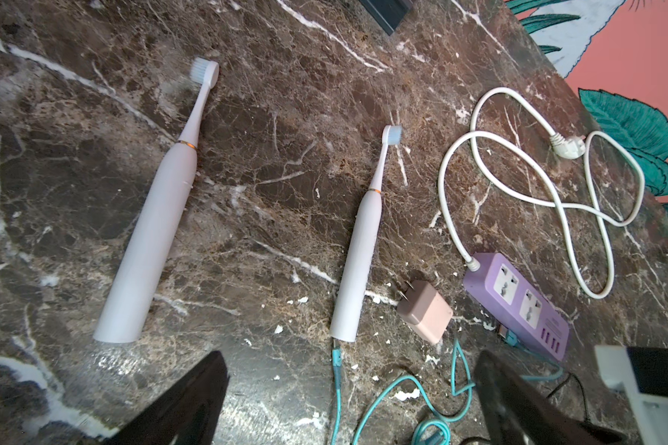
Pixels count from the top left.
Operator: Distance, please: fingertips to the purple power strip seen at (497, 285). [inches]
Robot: 10.3
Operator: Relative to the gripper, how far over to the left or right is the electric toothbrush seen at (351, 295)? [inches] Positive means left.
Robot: -0.1
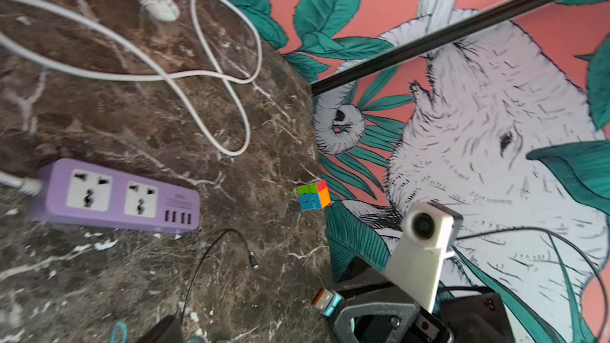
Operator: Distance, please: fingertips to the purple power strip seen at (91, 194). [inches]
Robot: 11.0
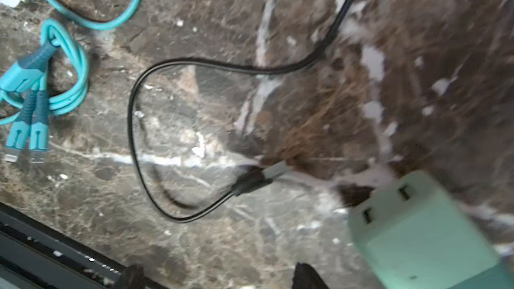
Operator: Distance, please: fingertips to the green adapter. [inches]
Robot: 3.3
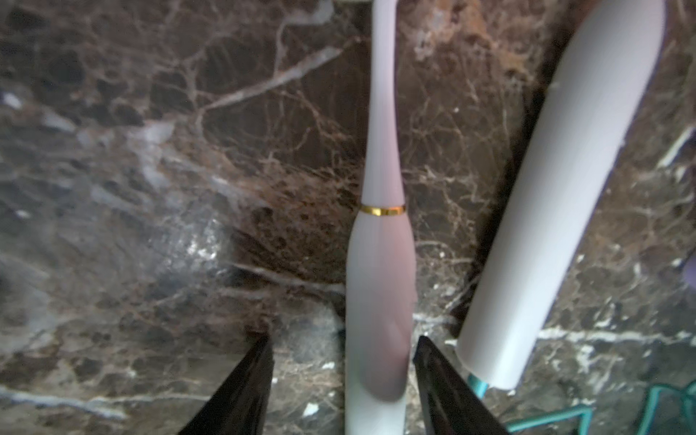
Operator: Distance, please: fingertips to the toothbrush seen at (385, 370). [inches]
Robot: 0.8
